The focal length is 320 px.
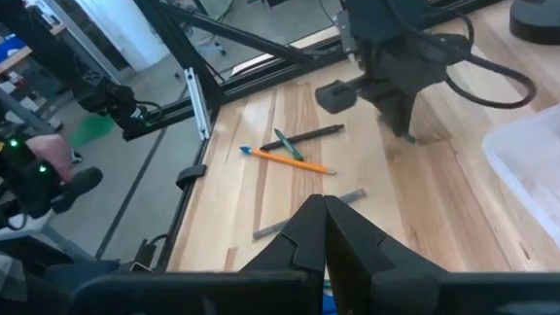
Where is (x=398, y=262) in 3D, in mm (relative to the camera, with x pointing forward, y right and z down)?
(61, 23, 21)

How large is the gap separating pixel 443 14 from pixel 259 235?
50.0cm

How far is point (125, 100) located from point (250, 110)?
323 millimetres

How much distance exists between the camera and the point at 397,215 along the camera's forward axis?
0.340 metres

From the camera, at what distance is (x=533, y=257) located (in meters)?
0.257

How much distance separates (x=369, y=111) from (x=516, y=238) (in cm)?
26.2

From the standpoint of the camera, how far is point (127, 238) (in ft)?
6.754

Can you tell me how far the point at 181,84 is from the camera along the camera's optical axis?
3398 mm

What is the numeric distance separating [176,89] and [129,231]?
173.6 centimetres

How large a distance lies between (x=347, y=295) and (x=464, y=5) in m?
0.638

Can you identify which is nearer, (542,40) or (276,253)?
(276,253)

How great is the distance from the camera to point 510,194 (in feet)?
0.983

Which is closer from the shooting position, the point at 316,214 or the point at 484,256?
the point at 316,214

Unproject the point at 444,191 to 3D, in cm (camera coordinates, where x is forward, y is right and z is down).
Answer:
(33.5, 17.8, 3.6)

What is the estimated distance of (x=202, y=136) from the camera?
2.137 feet

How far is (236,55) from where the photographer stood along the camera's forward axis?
3.248m

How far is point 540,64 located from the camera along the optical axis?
39.4cm

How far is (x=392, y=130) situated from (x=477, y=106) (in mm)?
113

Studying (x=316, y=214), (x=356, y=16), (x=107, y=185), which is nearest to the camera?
(x=316, y=214)

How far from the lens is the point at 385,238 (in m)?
0.072

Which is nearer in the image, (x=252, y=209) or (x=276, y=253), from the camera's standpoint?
(x=276, y=253)

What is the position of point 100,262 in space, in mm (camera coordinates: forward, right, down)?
(1171, -651, 379)

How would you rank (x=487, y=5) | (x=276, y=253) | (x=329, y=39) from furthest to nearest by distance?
(x=329, y=39), (x=487, y=5), (x=276, y=253)
